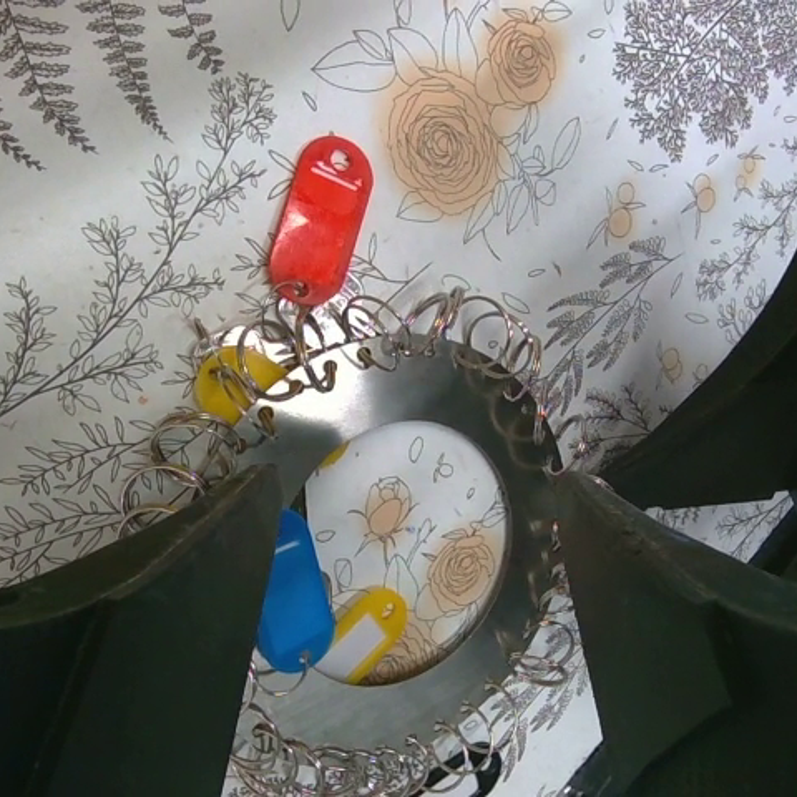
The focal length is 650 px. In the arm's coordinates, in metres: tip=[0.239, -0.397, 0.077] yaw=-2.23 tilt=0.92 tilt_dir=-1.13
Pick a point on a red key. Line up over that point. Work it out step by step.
Red key: pixel (329, 191)
Spot straight below the gripper: (326, 449)
Gap right in the picture ≈ -0.002 m
Gap up in the picture ≈ 0.074 m
Picture right, in the arm's axes = (cos(yaw), sin(yaw)) = (cos(-2.23), sin(-2.23)) = (-0.612, -0.790)
Picture up, in the arm's axes = (-sin(yaw), cos(yaw)) = (0.790, -0.612)
Move = gap right × picture right + gap up × picture up = -0.002 × (-0.612, -0.790) + 0.074 × (0.790, -0.612) = (0.060, -0.044) m
New position = tip + move = (0.239, -0.397) + (0.060, -0.044) = (0.299, -0.441) m
Length of the move = √(0.060² + (-0.044)²) = 0.074 m
Lined up before the move (within 0.02 m)? 0.074 ≥ 0.02, so no
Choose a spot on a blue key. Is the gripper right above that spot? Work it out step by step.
Blue key: pixel (296, 626)
Spot straight below the gripper: (326, 449)
Gap right in the picture ≈ -0.014 m
Gap up in the picture ≈ -0.047 m
Picture right, in the arm's axes = (cos(yaw), sin(yaw)) = (cos(-2.23), sin(-2.23)) = (-0.612, -0.790)
Picture up, in the arm's axes = (-sin(yaw), cos(yaw)) = (0.790, -0.612)
Move = gap right × picture right + gap up × picture up = -0.014 × (-0.612, -0.790) + (-0.047) × (0.790, -0.612) = (-0.029, 0.040) m
New position = tip + move = (0.239, -0.397) + (-0.029, 0.040) = (0.210, -0.357) m
Length of the move = √((-0.029)² + 0.040²) = 0.049 m
Lined up (within 0.02 m)? 0.049 ≥ 0.02, so no
